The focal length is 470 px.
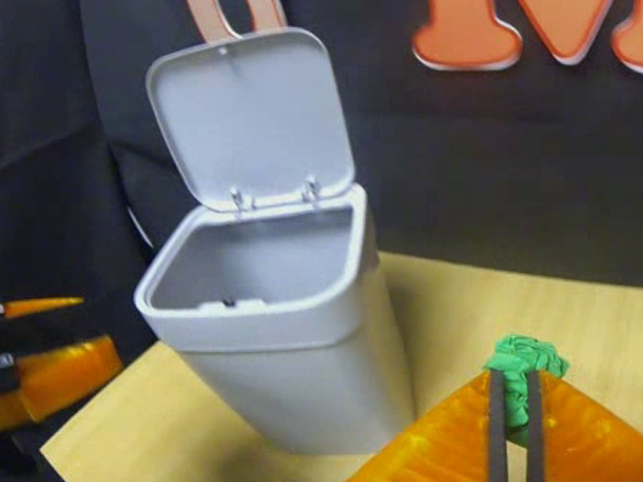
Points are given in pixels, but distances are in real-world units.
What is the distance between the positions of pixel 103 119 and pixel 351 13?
0.679m

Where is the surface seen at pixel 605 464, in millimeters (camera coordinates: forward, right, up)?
(79, 56, -61)

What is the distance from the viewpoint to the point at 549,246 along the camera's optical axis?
0.569m

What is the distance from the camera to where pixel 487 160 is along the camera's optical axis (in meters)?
0.512

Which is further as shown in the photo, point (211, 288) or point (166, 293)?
point (211, 288)

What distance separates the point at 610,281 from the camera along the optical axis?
549mm

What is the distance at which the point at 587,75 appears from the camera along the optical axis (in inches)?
14.01

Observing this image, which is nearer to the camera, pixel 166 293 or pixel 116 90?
pixel 166 293

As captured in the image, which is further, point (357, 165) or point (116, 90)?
point (116, 90)

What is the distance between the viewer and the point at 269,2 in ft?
1.680

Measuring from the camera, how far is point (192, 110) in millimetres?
439

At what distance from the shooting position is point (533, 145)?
1.494ft

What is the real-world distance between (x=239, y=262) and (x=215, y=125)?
196mm

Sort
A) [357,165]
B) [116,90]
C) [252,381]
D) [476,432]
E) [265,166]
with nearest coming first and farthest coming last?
[476,432]
[252,381]
[265,166]
[357,165]
[116,90]

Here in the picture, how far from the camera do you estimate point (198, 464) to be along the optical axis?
1.744 feet

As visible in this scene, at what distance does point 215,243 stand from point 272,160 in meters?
0.133

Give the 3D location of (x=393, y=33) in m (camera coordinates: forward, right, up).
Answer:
(0.457, 0.065, 0.256)

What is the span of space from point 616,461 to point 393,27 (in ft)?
1.618

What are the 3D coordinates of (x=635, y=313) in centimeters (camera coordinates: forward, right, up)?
(51.2, 40.9, -12.8)

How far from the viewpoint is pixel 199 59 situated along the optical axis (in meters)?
0.395

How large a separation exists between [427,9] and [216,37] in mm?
336

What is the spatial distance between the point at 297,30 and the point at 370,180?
0.316 metres

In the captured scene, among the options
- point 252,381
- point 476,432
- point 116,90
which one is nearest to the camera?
point 476,432
